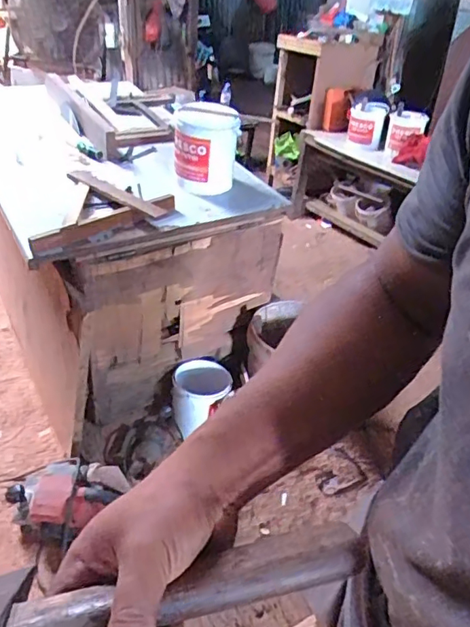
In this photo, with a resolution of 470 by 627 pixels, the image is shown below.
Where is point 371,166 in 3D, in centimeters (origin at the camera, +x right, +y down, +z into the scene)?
(64.0, -68.8, 248.5)

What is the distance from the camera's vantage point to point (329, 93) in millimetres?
2457

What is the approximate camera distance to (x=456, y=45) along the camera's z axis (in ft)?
7.480

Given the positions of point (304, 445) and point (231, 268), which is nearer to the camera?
point (304, 445)

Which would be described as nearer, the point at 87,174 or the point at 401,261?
the point at 401,261

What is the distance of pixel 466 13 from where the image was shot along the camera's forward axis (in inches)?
92.96

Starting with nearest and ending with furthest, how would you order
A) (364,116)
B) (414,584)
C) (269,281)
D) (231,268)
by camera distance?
(414,584) → (231,268) → (269,281) → (364,116)

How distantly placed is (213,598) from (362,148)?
2.433 metres

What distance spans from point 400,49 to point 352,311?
7.668ft

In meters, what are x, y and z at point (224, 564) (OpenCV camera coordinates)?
(-0.006, 0.150, 0.315)

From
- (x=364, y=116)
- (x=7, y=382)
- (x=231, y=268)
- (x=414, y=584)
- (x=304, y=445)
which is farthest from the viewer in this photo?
(x=364, y=116)

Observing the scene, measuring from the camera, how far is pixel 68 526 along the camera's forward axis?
51.04 inches

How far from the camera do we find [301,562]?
31.8cm

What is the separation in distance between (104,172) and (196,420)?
760 millimetres

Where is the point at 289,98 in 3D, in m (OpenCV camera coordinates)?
(0.271, -1.070, 2.622)

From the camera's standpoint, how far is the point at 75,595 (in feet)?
0.998

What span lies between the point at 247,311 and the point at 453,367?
139.0 centimetres

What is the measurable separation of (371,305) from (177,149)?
1085 millimetres

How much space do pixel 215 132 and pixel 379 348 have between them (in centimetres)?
100.1

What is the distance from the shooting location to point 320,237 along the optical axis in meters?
2.803

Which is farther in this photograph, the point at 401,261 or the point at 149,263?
the point at 149,263

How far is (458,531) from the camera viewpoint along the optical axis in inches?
10.25

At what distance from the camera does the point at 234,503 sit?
0.356 meters
